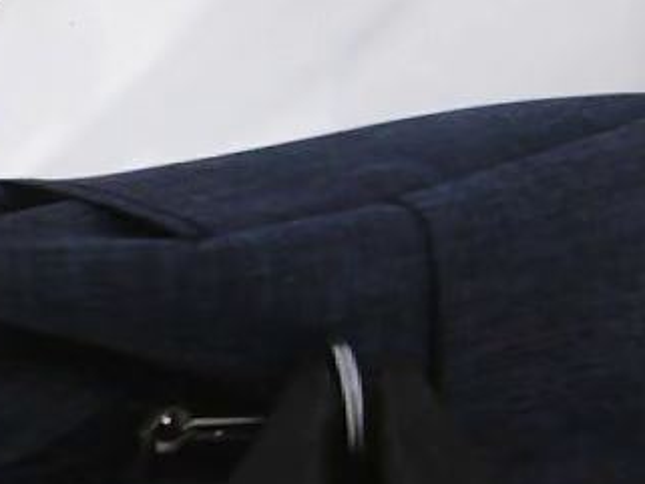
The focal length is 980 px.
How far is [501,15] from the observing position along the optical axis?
46.0 centimetres

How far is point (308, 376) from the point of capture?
11.0 centimetres

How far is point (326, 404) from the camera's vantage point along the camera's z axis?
0.337 feet

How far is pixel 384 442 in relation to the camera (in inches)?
3.76

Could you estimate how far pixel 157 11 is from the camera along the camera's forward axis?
0.633 metres

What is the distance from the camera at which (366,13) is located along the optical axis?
20.32 inches

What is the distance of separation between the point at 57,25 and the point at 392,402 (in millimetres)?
645

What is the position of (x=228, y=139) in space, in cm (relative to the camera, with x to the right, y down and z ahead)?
(-5.0, -5.4, 52.3)

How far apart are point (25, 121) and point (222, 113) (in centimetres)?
17.4

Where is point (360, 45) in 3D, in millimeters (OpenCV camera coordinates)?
(20, -101, 504)

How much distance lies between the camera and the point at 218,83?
1.825 ft

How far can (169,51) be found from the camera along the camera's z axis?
0.600 metres

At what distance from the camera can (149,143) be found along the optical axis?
55.9 cm

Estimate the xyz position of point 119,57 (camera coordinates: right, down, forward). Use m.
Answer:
(-0.128, -0.117, 0.627)
